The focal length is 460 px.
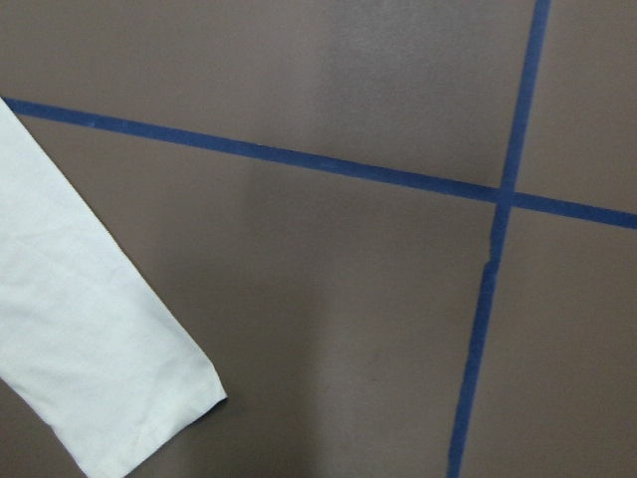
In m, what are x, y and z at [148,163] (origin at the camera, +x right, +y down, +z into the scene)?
(-0.119, -0.051, 0.321)

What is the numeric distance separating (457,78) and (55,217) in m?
0.294

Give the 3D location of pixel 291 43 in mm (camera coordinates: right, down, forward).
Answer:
(-20, -133, 316)

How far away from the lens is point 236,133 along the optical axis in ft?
1.044

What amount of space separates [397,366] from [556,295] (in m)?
0.117

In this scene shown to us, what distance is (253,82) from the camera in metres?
0.318

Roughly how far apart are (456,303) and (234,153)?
7.19 inches

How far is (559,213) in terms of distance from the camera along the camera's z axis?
30.8cm

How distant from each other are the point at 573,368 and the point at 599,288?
0.057 m

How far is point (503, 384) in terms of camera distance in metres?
0.310

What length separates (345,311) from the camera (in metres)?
0.315

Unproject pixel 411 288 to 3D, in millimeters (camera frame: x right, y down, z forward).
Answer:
(62, 34, 313)

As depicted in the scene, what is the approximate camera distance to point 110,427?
1.050ft

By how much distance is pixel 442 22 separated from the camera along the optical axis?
311mm

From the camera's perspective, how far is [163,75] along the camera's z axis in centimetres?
32.1

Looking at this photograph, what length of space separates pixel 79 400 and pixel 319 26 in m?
0.309

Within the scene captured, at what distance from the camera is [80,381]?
32.1 cm

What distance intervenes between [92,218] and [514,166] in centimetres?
29.2
